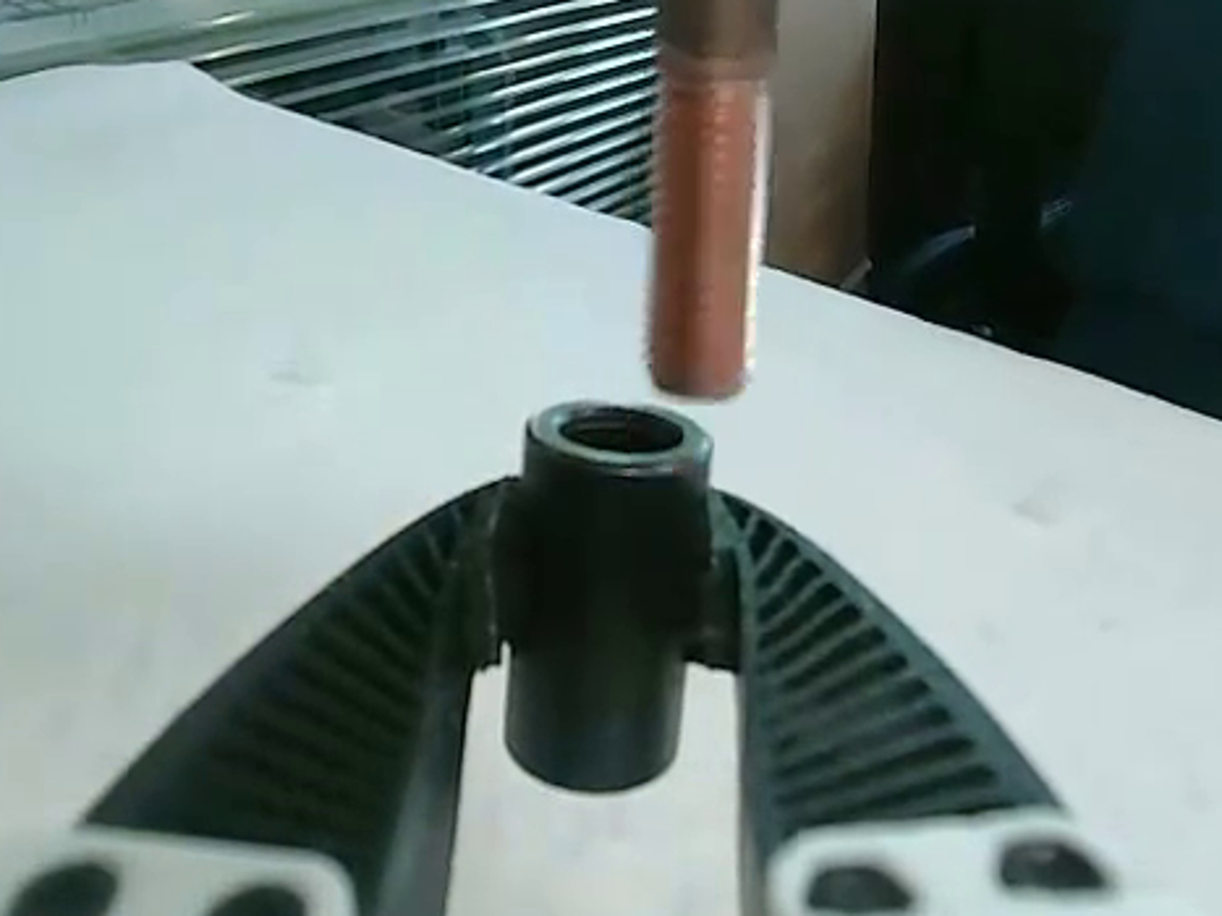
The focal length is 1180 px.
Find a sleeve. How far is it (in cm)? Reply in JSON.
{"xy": [605, 613], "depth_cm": 12.4}
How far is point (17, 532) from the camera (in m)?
0.333
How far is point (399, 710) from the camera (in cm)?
9.5
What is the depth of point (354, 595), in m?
0.112
